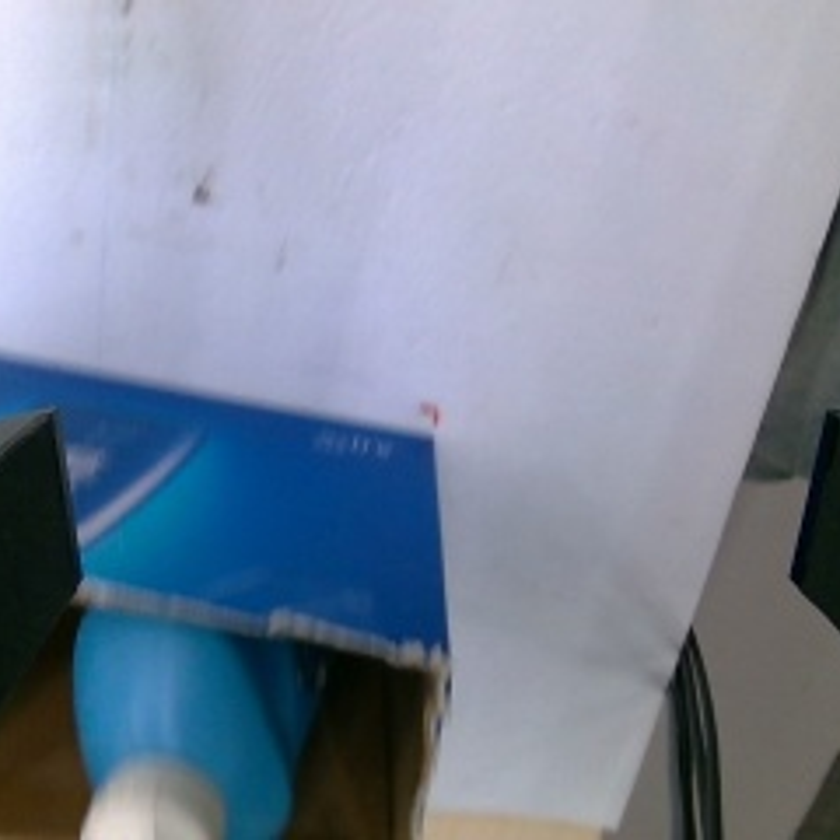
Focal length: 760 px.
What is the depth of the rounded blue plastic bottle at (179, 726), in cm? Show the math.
Actual size ≈ 6.3 cm
Edge pixels: (78, 726), (309, 726)
Apparent size = 309 − 78 = 231 px
Depth = focal length × actual size / apparent size = 760 × 6.3 / 231 = 20.7 cm
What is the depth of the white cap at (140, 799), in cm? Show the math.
Actual size ≈ 3.0 cm
Edge pixels: (92, 799), (218, 799)
Apparent size = 218 − 92 = 126 px
Depth = focal length × actual size / apparent size = 760 × 3.0 / 126 = 18.1 cm
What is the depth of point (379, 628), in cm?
19.8
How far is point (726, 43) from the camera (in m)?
0.292
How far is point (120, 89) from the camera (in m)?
0.304
